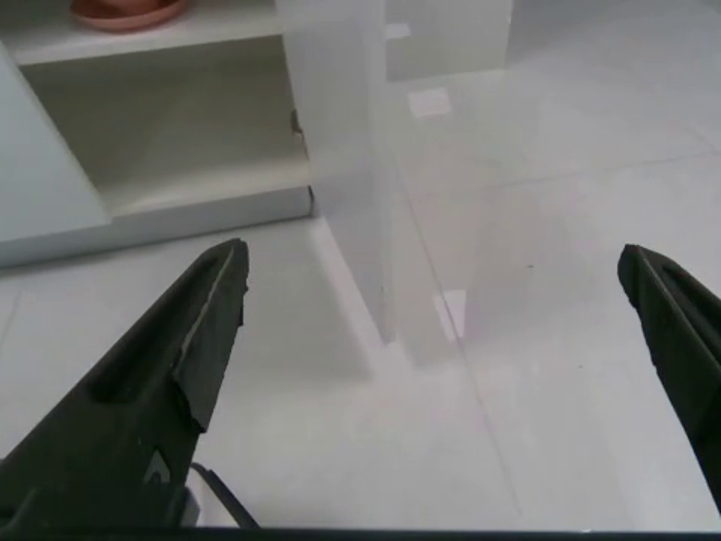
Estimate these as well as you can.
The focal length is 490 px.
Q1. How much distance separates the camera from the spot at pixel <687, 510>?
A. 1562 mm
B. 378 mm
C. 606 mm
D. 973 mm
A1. C.

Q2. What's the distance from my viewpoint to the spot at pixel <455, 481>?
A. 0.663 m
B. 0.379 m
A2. A.

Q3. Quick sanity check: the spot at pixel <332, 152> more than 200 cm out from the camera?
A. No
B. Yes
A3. A.

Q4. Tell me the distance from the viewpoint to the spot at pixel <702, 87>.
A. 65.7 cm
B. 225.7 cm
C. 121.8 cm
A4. C.

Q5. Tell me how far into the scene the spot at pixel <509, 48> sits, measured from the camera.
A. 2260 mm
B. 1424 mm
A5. B.

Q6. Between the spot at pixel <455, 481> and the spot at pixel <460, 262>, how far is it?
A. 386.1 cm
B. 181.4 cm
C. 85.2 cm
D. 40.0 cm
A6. D.

